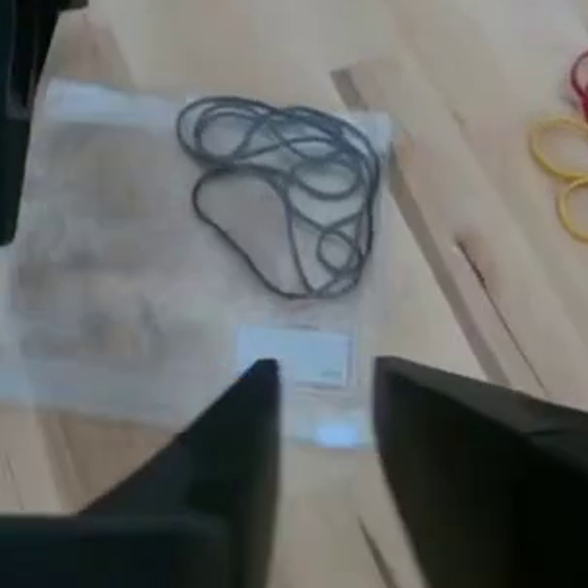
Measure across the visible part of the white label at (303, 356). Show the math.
Physical span ≈ 4.7 cm
Opposite edges: (237, 348), (351, 362)
Span in pixels = sqrt((351 - 237)^2 + (362 - 348)^2) = 115 px
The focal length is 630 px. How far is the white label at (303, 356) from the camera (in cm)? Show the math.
Distance from the camera = focal length * physical span / span in pixels = 630 * 4.7 / 115 = 25.7 cm
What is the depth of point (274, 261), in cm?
27.2
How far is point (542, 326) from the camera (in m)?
0.26
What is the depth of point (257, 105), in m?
0.30
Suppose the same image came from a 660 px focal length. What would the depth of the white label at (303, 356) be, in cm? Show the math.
Distance from the camera = focal length * physical span / span in pixels = 660 * 4.7 / 115 = 27.0 cm
